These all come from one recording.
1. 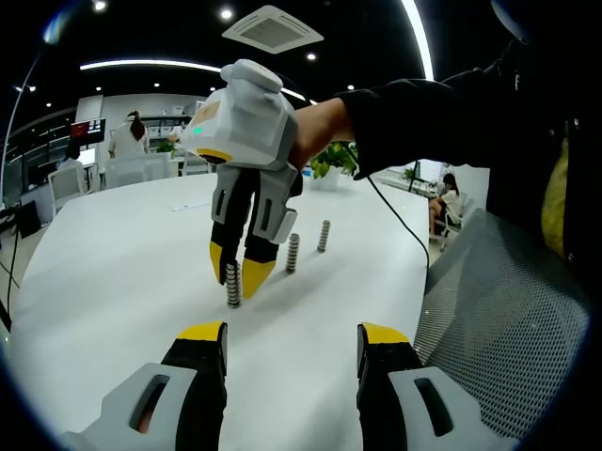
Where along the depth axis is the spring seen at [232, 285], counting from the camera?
about 7.9 in
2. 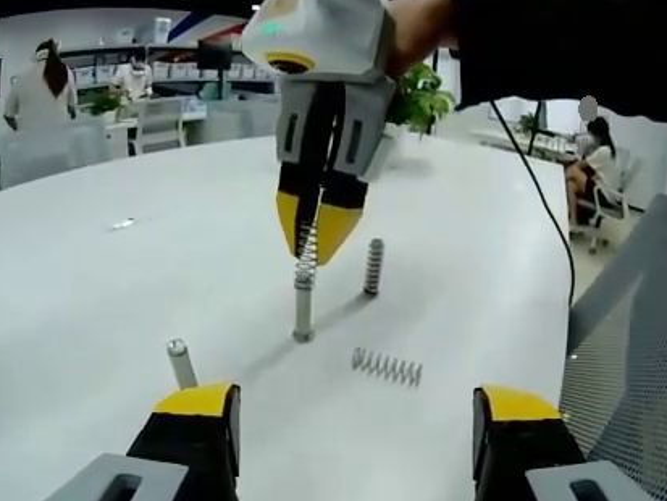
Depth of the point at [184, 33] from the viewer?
about 176.4 in
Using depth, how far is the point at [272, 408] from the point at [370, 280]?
about 6.5 in
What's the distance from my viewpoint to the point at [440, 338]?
about 11.0 in
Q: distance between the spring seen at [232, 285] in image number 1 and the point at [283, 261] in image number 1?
about 5.0 in
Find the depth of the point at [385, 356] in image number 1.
about 2.8 in
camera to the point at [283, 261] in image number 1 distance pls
about 12.5 in
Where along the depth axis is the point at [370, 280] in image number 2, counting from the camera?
about 13.1 in
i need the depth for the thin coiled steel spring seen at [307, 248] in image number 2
about 9.6 in
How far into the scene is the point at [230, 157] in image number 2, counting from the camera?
about 38.8 in
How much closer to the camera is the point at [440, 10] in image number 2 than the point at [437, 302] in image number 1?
2.1 in
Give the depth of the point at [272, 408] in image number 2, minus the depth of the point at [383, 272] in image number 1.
-4.4 in
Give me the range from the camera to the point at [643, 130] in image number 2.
about 108.1 in
